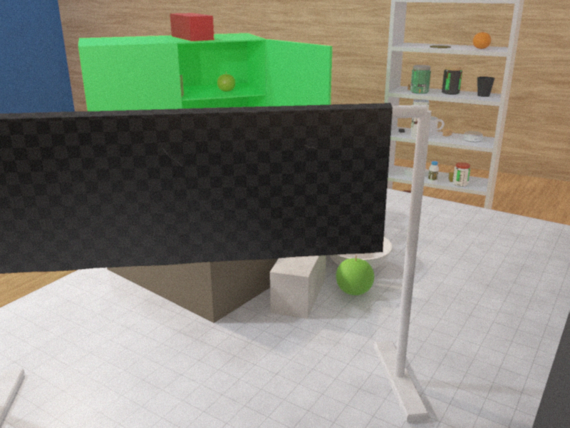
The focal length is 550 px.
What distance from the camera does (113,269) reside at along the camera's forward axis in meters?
1.077

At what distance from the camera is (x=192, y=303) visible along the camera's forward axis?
3.094ft

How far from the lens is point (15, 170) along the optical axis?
1.952ft

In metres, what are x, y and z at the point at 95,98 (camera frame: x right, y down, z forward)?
(-0.752, -0.456, 2.172)

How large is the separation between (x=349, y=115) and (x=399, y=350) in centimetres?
34.3

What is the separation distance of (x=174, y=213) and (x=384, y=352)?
39.9 cm

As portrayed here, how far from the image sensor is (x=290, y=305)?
0.931m

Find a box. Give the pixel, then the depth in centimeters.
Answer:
(296, 284), 91.1 centimeters

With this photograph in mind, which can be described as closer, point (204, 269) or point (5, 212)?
point (5, 212)

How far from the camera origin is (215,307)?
0.914 meters

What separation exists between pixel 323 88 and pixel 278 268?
1.355 meters

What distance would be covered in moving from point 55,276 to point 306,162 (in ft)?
6.542

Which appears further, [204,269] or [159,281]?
[159,281]

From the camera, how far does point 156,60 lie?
2.191m

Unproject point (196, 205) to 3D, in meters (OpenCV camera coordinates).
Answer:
(-0.103, -0.010, 0.634)

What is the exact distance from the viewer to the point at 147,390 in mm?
770

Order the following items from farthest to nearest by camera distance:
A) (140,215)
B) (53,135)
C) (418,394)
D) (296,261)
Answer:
(296,261) → (418,394) → (140,215) → (53,135)

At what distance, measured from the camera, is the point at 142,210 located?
2.063ft
